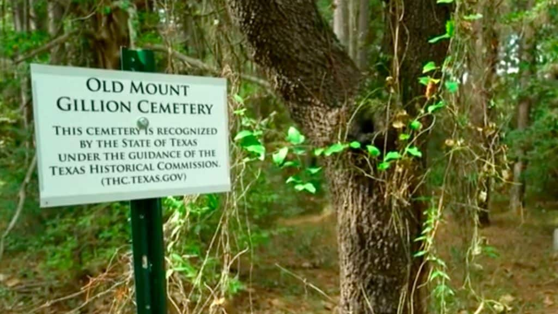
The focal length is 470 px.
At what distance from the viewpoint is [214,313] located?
199cm

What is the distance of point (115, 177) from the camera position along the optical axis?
122cm

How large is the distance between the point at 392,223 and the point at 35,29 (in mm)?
5156

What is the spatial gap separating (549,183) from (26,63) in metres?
7.74

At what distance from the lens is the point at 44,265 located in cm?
414

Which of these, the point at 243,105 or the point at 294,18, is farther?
the point at 243,105

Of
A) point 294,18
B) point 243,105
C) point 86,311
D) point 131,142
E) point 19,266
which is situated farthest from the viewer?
point 19,266

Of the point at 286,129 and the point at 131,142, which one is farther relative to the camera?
the point at 286,129

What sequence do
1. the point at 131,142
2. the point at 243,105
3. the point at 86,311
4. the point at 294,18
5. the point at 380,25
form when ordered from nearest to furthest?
the point at 131,142 < the point at 294,18 < the point at 243,105 < the point at 86,311 < the point at 380,25

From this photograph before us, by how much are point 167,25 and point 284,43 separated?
88cm

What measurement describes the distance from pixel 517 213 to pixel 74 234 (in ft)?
21.7

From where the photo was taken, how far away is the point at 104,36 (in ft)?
13.4

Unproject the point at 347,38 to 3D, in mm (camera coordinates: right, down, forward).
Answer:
(614, -1064, 4195)

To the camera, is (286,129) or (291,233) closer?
(286,129)

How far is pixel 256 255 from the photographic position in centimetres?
495

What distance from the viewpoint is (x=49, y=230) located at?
13.5ft

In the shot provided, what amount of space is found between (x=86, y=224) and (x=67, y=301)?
749 millimetres

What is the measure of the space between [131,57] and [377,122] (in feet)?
3.07

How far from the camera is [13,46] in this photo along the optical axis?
3855 millimetres

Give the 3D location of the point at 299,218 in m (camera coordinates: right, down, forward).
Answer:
(0.30, 0.91, 6.95)

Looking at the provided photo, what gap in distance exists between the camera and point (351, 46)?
4.18 metres

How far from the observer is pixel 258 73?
3725mm

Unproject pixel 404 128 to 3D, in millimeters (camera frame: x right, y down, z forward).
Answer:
(471, -108, 1760)
